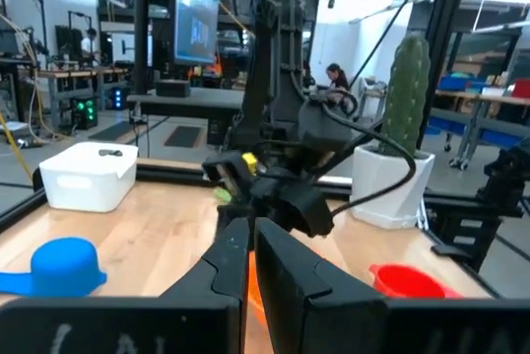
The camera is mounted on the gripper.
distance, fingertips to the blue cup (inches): 12.6
